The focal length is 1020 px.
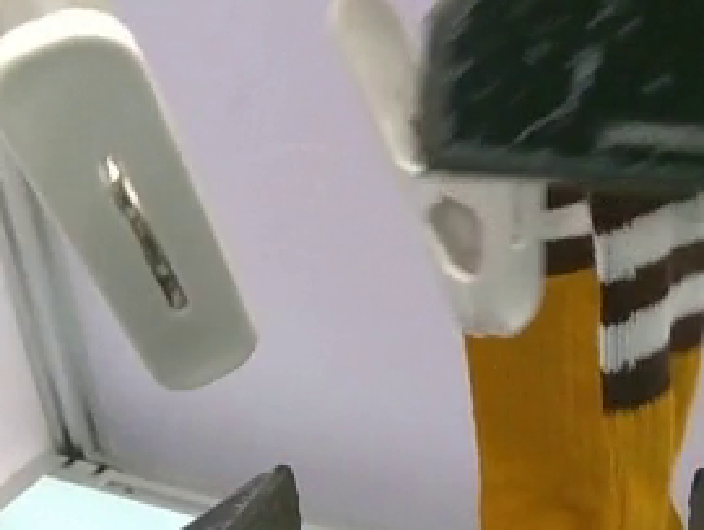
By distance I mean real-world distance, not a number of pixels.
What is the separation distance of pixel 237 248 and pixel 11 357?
0.695ft

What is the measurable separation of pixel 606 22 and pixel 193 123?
2.053 ft

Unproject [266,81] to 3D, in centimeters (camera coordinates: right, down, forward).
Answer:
(-5.0, -11.0, 65.0)

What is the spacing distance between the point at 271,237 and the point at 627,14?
620 millimetres

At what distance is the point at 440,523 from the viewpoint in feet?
2.351

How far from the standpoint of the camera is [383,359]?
68.7cm

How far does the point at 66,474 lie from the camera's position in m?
0.809

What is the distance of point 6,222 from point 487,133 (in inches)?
28.97

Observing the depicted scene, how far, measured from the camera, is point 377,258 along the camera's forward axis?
657mm

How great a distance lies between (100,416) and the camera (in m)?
0.843

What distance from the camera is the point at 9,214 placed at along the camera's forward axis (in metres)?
0.767

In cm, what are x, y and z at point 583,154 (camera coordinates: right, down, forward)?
(1.8, -0.9, 7.9)

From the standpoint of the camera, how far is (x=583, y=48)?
0.255 ft

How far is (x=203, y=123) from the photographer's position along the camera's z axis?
68.3cm

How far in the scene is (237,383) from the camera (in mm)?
760

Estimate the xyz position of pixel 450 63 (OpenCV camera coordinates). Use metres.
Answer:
(0.008, -0.016, 0.081)
